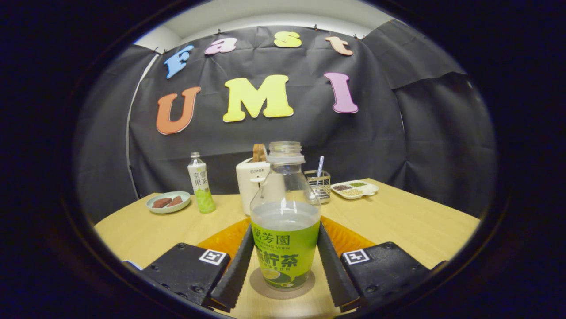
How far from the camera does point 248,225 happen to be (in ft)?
0.41

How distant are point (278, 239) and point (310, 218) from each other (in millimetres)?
32

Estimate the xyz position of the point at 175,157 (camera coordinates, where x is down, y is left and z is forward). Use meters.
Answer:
(-0.031, 0.568, 0.558)

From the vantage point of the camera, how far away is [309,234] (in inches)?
4.05

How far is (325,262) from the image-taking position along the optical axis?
8.0 centimetres

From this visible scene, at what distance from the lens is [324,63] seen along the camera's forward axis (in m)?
0.63

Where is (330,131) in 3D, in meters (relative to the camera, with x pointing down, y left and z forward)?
(-0.172, -0.213, 0.663)

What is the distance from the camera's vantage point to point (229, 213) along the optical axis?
40.6 centimetres

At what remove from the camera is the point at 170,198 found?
0.43m

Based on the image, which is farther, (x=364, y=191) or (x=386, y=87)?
(x=386, y=87)

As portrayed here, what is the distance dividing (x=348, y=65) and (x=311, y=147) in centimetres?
69.3

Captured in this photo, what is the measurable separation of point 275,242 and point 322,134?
2.076 feet

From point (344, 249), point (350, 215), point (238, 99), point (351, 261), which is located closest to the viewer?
point (351, 261)

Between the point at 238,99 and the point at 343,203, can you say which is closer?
the point at 343,203

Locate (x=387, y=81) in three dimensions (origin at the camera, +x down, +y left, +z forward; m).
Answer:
(-0.646, -0.703, 0.633)

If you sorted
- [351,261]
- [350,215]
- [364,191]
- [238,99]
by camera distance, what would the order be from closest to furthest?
1. [351,261]
2. [350,215]
3. [364,191]
4. [238,99]

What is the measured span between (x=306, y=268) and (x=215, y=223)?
328 mm

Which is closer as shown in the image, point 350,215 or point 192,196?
point 350,215

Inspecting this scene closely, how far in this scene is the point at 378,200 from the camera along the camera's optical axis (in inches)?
15.77

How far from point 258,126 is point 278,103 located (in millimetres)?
165

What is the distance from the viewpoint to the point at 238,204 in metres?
0.47

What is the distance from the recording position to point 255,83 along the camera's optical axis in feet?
1.99

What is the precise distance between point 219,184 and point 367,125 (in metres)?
0.84
